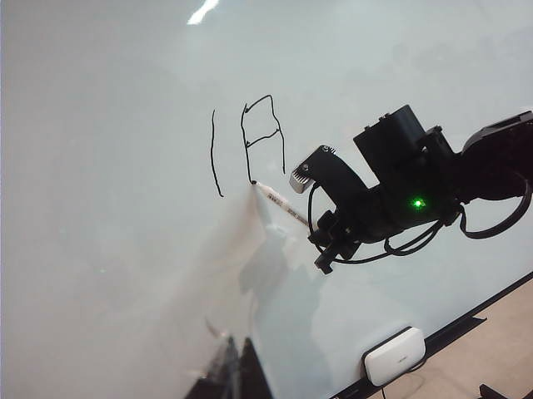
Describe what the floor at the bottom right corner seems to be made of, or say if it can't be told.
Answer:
It can't be told for certain; it just looks like a plain beige surface.
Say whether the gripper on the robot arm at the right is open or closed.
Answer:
Closed, around a marker
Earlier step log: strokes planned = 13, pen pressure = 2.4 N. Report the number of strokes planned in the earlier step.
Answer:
13 strokes
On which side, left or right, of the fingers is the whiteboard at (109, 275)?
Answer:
left
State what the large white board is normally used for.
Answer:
Writing and drawing with markers
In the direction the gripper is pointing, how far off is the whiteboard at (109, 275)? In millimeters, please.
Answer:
313
